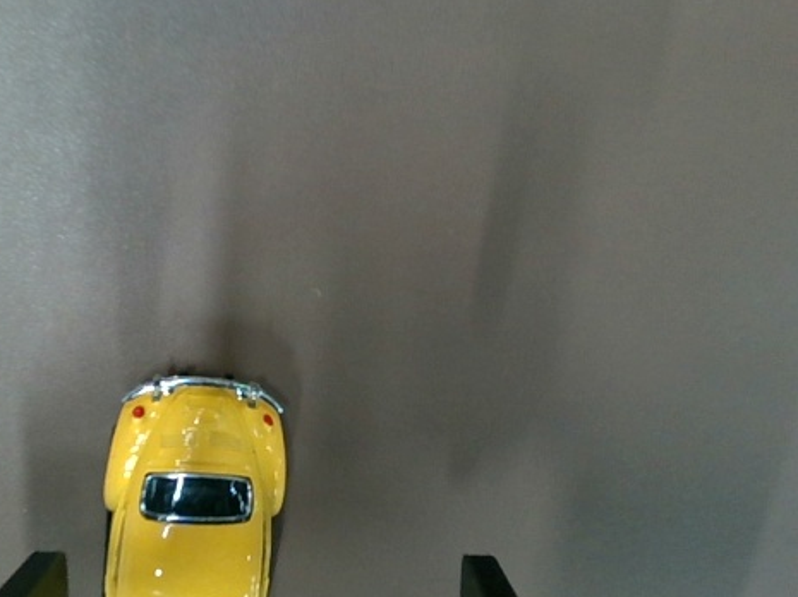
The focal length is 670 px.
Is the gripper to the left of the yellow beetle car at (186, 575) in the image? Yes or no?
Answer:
no
